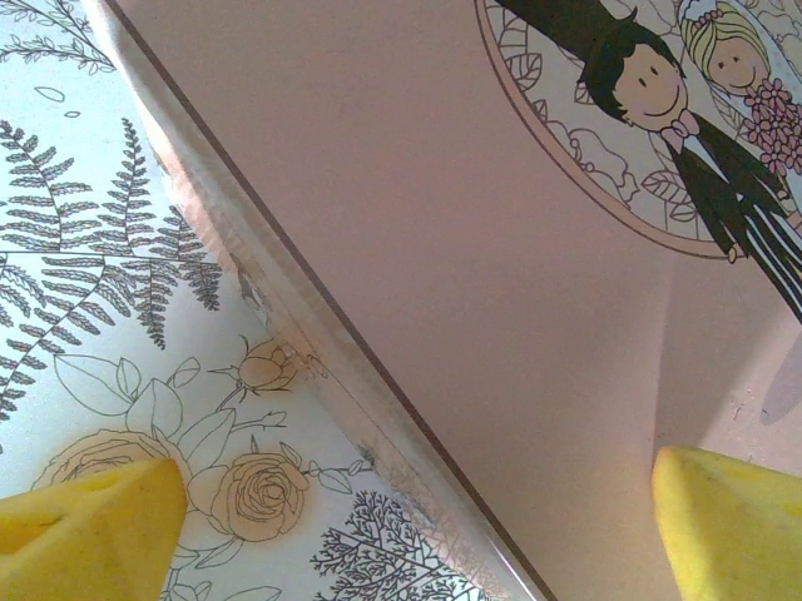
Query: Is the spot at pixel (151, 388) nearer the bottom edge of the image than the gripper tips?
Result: No.
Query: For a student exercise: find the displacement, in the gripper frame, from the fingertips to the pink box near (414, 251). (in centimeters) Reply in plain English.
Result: Go 0.0 cm to the left, 4.0 cm up and 1.7 cm forward.
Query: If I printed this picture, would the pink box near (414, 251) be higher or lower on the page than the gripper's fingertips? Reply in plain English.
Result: The pink box near (414, 251) is higher in the picture.
